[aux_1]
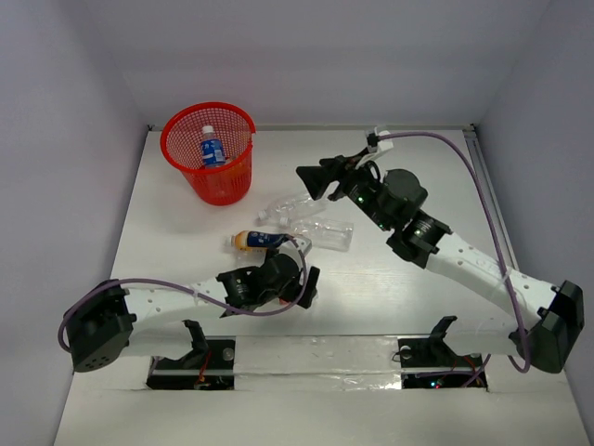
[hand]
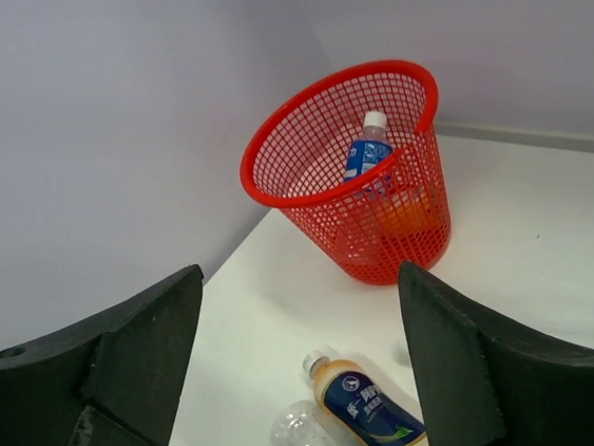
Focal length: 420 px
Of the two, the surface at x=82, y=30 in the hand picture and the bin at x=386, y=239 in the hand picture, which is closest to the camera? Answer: the bin at x=386, y=239 in the hand picture
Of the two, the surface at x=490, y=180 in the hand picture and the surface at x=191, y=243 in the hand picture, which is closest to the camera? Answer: the surface at x=490, y=180 in the hand picture
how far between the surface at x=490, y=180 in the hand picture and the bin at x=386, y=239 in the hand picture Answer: 232 millimetres
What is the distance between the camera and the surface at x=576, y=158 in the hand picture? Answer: 546 millimetres
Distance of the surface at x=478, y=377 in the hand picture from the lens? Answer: 79 millimetres
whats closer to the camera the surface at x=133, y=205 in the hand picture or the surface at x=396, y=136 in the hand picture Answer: the surface at x=396, y=136 in the hand picture
